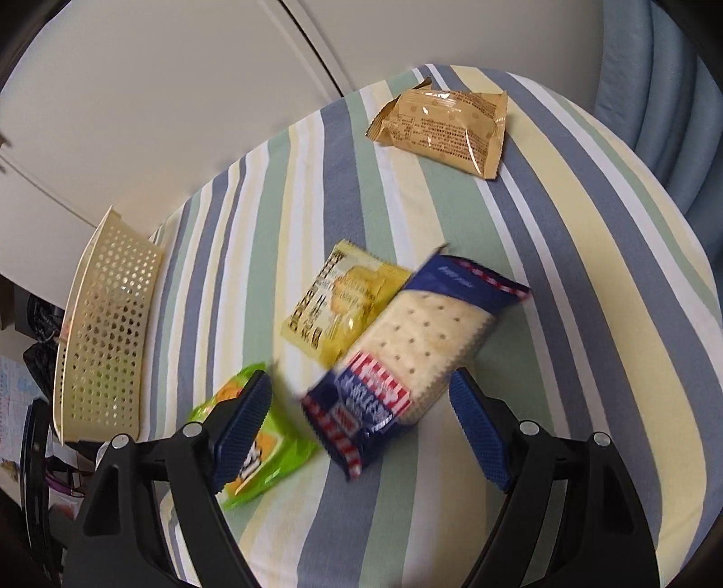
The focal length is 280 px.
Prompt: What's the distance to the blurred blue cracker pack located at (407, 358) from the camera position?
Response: Depth: 118 millimetres.

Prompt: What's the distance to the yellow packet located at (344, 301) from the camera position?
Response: Depth: 153 millimetres.

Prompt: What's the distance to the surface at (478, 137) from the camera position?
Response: Depth: 150 millimetres.

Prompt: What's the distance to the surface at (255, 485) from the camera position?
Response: Depth: 120 millimetres.

